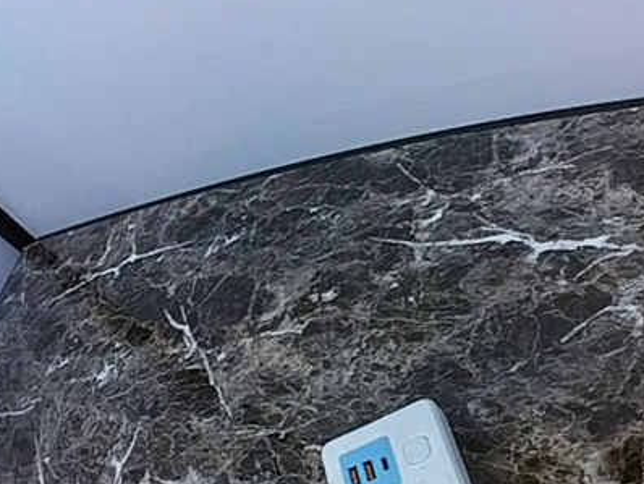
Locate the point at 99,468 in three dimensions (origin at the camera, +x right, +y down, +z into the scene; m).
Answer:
(-0.209, 0.203, 0.455)

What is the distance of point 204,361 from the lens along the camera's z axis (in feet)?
1.554

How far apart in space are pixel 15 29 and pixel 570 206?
61.2cm

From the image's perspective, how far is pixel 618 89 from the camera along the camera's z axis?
0.449 m

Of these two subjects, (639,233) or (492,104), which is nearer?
(639,233)

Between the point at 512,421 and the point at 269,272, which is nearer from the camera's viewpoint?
the point at 512,421

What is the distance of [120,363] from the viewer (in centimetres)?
53.3

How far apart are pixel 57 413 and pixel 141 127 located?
34.4 cm

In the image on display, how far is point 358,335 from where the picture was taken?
41.1 cm

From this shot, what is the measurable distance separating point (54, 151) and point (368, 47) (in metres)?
0.474

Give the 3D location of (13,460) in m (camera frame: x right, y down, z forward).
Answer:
(-0.353, 0.236, 0.527)

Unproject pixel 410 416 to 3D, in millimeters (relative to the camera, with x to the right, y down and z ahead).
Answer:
(52, 104, 316)

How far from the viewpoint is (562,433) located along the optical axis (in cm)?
29.1

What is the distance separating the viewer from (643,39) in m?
0.403

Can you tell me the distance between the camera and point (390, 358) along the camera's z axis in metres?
0.384

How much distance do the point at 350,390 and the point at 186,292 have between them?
237mm

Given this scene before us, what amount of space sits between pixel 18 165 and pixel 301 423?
2.091 feet

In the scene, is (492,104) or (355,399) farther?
(492,104)

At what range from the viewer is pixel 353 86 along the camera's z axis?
0.531 m

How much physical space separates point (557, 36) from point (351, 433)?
0.365m

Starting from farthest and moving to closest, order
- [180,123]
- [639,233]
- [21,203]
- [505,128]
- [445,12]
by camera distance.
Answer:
[21,203] → [180,123] → [505,128] → [445,12] → [639,233]

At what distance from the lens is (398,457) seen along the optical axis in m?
0.301

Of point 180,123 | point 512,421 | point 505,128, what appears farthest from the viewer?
point 180,123
